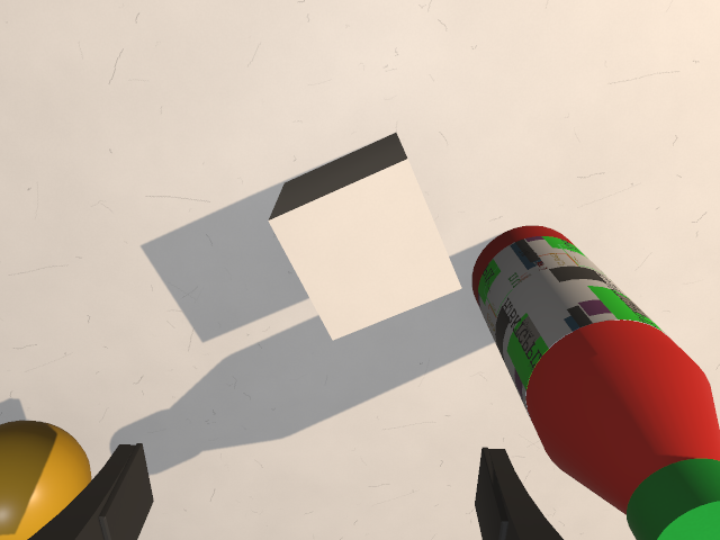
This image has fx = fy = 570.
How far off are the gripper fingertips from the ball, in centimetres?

19.7cm

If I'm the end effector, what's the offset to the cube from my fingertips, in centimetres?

right: 1.1cm, up: 1.5cm, forward: 9.9cm

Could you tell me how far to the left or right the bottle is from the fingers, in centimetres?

right: 7.8cm

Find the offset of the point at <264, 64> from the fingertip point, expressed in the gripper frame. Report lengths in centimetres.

left: 3.0cm, up: 7.0cm, forward: 15.5cm

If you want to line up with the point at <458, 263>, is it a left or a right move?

right

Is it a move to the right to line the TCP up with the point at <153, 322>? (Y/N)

N

